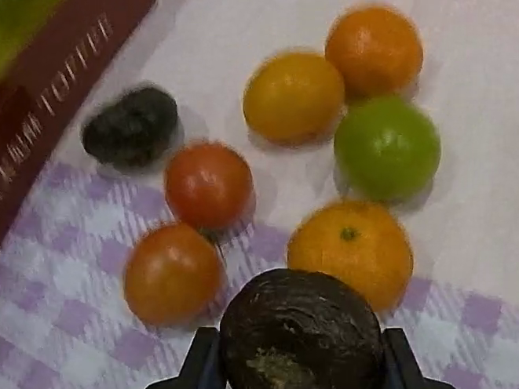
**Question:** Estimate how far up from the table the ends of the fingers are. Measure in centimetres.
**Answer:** The drop is 1.9 cm.

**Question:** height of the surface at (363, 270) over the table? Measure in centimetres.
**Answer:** It's 2.5 cm up.

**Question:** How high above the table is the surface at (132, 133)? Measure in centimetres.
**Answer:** Its height is 2.3 cm.

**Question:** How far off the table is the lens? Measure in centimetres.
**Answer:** The camera is at 15.0 cm.

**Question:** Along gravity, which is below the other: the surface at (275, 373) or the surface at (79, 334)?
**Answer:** It's the surface at (79, 334).

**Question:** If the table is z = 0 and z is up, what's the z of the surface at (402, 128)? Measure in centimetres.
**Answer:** Its height is 2.9 cm.

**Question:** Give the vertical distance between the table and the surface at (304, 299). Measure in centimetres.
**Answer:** Its height is 4.9 cm.

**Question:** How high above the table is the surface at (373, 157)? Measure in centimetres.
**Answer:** Its height is 2.5 cm.

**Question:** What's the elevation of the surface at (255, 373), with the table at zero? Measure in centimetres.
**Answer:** It's 4.1 cm up.

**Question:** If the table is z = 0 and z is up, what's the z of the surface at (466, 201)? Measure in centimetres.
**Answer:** Its height is 0.0 cm.

